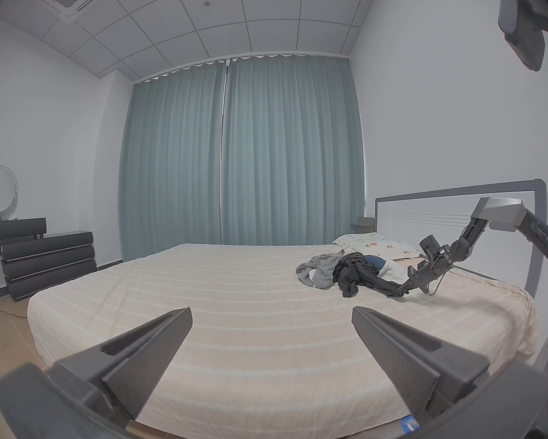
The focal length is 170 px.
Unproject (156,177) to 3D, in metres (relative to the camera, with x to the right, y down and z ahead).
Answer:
(-1.533, -0.557, 1.979)

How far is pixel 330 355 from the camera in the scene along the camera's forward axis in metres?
0.313

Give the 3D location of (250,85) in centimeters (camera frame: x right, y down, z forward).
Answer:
(-28.5, -171.5, 189.6)

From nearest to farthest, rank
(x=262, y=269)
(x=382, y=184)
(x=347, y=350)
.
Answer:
(x=347, y=350) → (x=262, y=269) → (x=382, y=184)

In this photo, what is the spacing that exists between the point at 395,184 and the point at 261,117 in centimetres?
161.8

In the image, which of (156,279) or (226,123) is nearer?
(156,279)

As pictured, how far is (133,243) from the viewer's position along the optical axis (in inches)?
80.54

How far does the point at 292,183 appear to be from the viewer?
6.369ft

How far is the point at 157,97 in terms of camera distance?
6.339ft

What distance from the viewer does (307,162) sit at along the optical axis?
6.320ft

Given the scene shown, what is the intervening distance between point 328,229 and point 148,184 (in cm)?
237.5

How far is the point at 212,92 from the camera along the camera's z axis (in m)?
1.910

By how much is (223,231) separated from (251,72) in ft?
6.911

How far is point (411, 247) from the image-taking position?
3.304ft

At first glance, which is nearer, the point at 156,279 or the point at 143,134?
the point at 156,279

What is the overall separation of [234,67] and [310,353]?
2899 millimetres

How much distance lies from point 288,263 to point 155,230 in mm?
1908

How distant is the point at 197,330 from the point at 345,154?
84.32 inches

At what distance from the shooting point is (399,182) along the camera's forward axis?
1.249 metres

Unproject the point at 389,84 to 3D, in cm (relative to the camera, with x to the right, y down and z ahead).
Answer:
(105.0, -123.0, 116.4)

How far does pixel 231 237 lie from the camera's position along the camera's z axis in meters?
1.985

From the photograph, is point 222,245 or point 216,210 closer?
point 222,245

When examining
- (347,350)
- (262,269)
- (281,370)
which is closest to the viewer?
(281,370)
